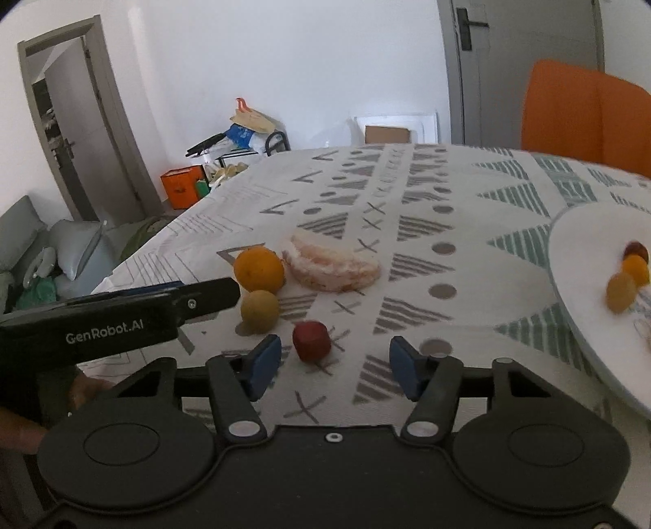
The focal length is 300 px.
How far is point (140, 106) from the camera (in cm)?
185.4
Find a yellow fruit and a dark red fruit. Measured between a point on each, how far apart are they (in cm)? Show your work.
Yellow fruit: pixel (259, 311), depth ~ 18.6 cm
Dark red fruit: pixel (311, 340), depth ~ 16.3 cm
Difference in the image plane ~ 3.7 cm
Depth difference = 18.6 - 16.3 = 2.3 cm
Total distance = sqrt(difference in the image plane**2 + depth difference**2) = sqrt(3.7**2 + 2.3**2) = 4.4 cm
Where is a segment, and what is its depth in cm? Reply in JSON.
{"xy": [334, 269], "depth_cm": 20.4}
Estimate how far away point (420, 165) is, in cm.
35.5
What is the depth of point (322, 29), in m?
1.249
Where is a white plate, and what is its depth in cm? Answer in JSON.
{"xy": [570, 261], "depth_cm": 15.2}
